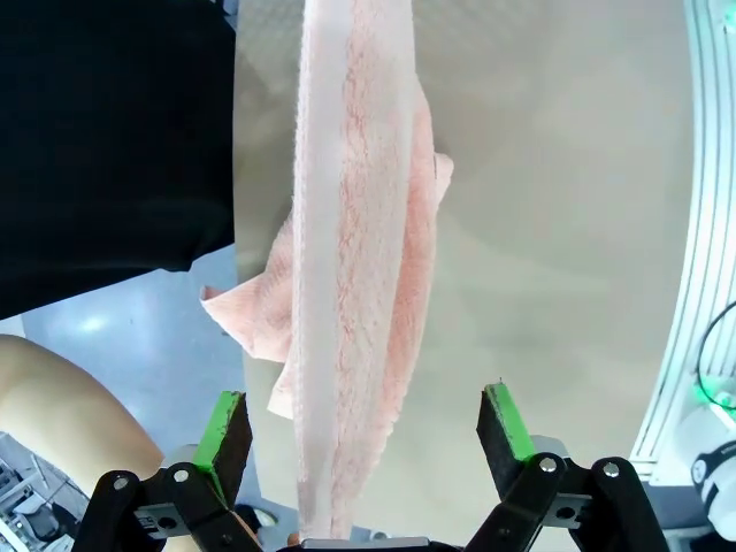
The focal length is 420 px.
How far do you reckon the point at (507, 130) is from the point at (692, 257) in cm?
38.2 cm
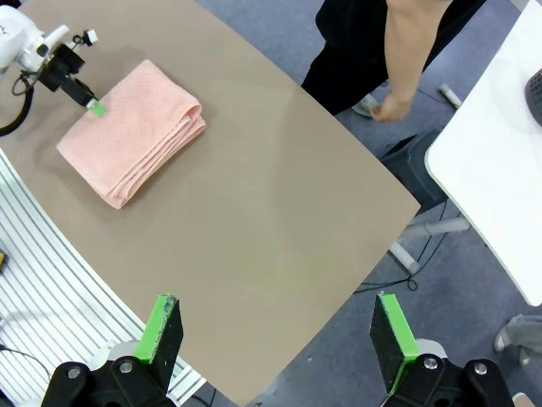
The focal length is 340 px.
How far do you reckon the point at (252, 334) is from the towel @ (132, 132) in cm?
46.9 cm
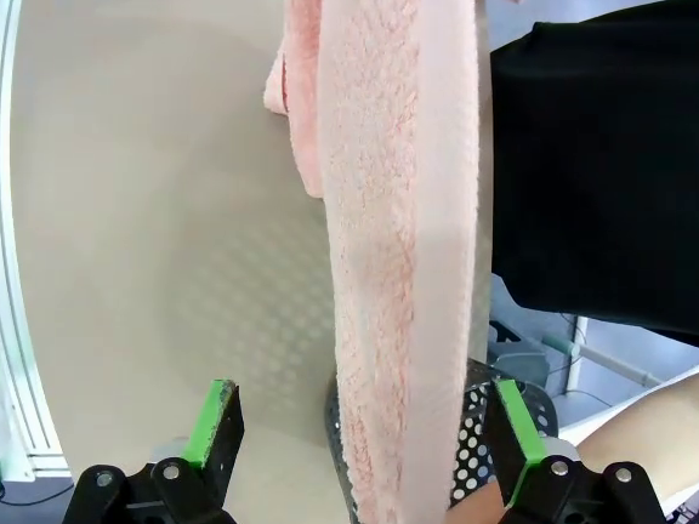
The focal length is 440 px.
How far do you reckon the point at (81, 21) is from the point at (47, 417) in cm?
58.2 cm
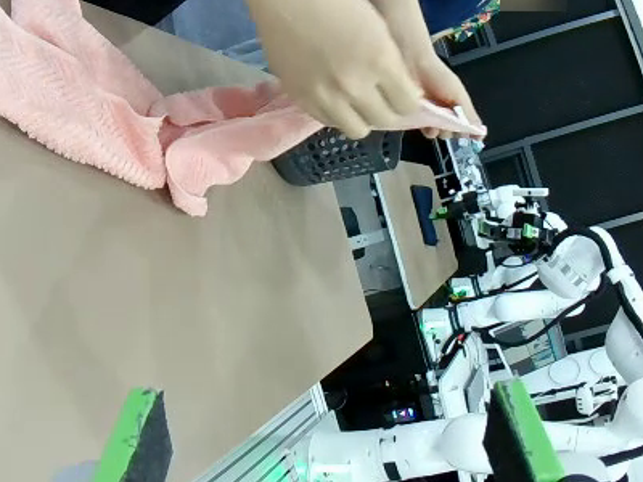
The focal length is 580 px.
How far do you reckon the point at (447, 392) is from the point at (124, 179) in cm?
182.1 cm
